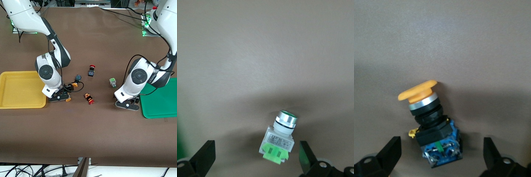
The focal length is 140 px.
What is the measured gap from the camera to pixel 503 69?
5.46 inches

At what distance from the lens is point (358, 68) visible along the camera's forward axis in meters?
0.162

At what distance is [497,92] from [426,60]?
0.261 ft

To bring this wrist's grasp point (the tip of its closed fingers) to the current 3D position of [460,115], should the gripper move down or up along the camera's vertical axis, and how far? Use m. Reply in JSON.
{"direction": "up", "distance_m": 0.031}

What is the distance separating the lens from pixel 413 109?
5.00 inches

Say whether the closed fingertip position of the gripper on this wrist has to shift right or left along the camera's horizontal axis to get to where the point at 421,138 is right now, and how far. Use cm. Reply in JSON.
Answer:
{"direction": "left", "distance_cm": 2.1}

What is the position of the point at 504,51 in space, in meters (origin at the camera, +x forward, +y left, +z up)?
(0.136, -0.061, 0.036)

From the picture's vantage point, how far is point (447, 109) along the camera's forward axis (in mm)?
153

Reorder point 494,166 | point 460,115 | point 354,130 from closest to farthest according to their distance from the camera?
point 494,166 → point 460,115 → point 354,130

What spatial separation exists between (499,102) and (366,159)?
12.7 cm

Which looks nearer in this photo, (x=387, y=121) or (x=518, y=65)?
(x=518, y=65)

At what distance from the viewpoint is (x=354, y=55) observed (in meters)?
0.161

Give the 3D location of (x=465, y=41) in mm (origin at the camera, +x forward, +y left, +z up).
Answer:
(141, -23, 46)

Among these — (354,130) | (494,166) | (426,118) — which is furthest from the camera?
(354,130)

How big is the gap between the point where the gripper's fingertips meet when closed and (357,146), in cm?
10.4

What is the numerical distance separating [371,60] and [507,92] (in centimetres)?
14.8

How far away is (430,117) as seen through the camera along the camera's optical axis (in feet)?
0.417

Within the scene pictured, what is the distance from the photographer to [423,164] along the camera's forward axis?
167mm

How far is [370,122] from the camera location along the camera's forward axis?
169 millimetres

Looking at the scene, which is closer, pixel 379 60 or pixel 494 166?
pixel 494 166

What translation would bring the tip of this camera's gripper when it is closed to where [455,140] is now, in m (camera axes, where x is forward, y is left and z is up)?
(-0.034, -0.010, 0.013)

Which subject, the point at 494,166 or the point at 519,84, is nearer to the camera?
the point at 494,166

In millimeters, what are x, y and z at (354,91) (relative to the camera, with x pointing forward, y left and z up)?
(167, 99, -4)

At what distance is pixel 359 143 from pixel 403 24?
0.480ft

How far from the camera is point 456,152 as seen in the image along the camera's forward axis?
0.419 ft

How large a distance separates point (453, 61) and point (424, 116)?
0.201 feet
